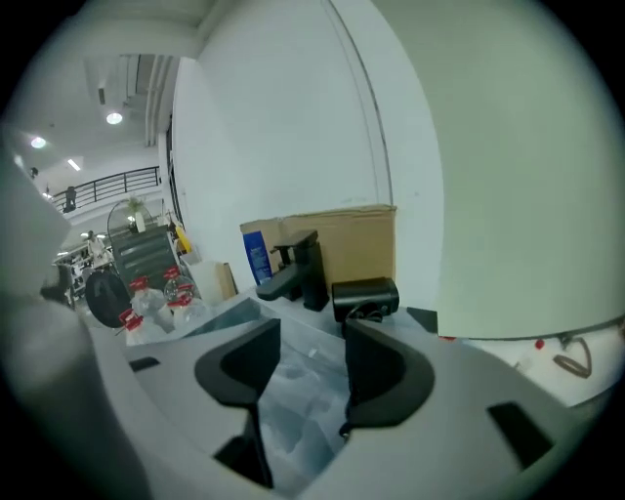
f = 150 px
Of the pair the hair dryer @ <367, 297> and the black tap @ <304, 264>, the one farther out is the black tap.
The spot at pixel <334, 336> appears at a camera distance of 235 mm.
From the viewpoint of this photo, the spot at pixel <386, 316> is 255 mm away.
